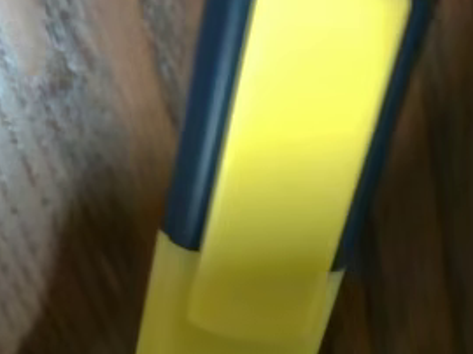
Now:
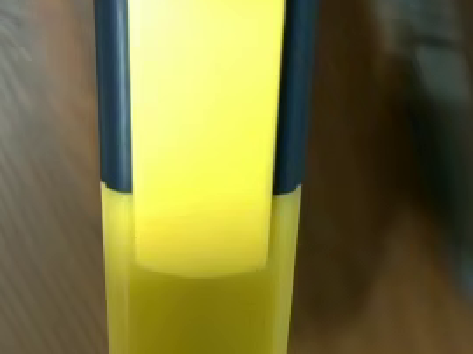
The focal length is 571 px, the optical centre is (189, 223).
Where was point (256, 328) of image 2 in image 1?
moved
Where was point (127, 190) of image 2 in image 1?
moved
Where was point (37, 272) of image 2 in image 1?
out of view
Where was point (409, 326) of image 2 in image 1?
out of view
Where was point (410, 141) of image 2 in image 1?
out of view
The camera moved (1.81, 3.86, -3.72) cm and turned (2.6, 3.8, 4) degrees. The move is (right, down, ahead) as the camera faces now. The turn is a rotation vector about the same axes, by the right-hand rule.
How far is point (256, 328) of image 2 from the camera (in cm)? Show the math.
Same point in image 1: it moved, so can't triangulate
Estimated depth: about 7.3 cm
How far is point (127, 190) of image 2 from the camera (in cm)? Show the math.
Same point in image 1: it moved, so can't triangulate
Estimated depth: about 6.8 cm
